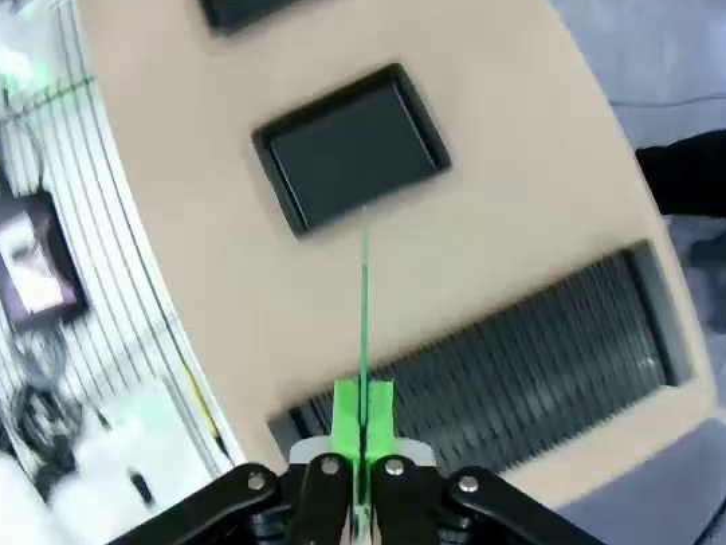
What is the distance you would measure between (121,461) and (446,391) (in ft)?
1.536

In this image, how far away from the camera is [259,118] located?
1.817 feet

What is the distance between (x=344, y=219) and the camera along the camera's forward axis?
548mm

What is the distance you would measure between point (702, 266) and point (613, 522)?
90.8cm

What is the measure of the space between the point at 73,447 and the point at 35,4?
86.9 cm

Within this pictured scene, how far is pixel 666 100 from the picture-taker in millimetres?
1336

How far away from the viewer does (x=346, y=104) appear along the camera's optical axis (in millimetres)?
540

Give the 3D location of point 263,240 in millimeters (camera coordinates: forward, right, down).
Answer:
(554, -117, -37)

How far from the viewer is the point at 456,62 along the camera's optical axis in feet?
1.764

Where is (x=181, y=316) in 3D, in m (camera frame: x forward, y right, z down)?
(0.559, -0.222, 0.053)

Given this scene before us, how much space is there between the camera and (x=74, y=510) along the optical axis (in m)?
0.456

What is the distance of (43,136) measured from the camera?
0.716 m

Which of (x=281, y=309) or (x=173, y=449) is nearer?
(x=281, y=309)

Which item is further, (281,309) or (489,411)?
(281,309)

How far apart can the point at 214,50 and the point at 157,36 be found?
9.4 centimetres

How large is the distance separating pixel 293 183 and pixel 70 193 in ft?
1.499

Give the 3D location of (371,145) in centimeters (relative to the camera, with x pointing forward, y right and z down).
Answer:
(54.3, 1.0, -14.7)

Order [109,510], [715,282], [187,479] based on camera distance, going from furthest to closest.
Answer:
[715,282] → [187,479] → [109,510]

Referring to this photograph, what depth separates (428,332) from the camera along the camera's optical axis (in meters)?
0.543

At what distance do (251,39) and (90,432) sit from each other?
26.11 inches

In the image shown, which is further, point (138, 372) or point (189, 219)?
point (138, 372)

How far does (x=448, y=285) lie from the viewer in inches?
21.35

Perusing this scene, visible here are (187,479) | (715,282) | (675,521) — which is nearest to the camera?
(187,479)
